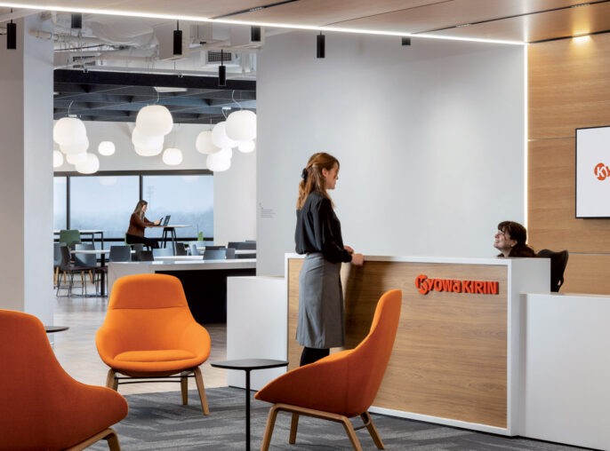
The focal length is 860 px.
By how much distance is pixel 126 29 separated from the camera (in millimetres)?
10641

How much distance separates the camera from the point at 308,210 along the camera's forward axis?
545cm

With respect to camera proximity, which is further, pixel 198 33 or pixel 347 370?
pixel 198 33

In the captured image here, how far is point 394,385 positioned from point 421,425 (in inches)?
13.8

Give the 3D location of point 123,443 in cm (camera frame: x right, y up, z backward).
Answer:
(-104, -125, -493)

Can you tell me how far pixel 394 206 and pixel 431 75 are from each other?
131cm

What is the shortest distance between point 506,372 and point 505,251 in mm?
1188

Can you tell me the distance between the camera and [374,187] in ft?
28.2

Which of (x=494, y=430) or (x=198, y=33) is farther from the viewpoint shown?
(x=198, y=33)

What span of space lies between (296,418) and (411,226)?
3775mm

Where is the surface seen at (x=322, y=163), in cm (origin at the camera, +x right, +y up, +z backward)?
(11, 39, -547)

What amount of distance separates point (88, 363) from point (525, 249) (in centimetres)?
429

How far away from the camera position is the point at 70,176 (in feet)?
69.7

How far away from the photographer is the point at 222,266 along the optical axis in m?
11.2

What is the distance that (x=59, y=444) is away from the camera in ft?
11.9

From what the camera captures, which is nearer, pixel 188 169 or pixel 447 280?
pixel 447 280

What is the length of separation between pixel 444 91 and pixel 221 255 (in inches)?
211

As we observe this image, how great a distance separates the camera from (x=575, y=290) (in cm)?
737

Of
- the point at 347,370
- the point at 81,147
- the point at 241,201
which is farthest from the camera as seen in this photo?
the point at 241,201

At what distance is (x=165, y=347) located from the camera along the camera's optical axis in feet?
20.2

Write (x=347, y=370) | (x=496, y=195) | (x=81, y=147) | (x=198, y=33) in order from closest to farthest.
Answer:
(x=347, y=370)
(x=496, y=195)
(x=198, y=33)
(x=81, y=147)

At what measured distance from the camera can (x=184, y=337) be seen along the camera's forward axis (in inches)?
242

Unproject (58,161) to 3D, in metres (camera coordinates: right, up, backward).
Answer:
(-4.79, 1.25, -16.67)
